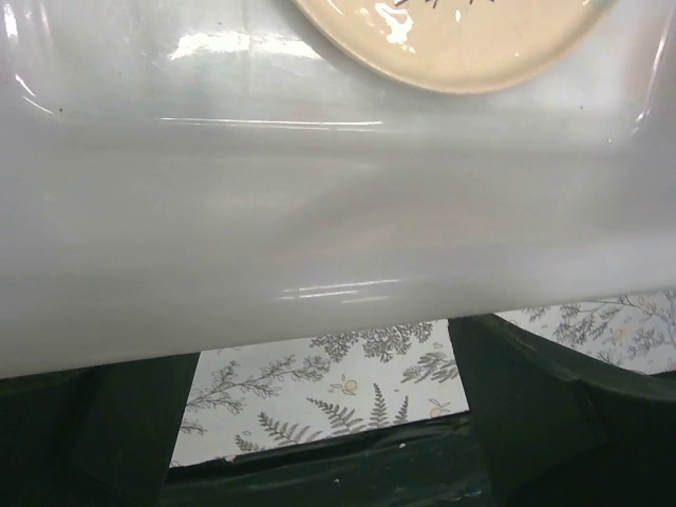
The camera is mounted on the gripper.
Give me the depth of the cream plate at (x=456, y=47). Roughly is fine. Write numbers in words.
Nineteen centimetres.
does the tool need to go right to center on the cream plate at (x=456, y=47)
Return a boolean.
True
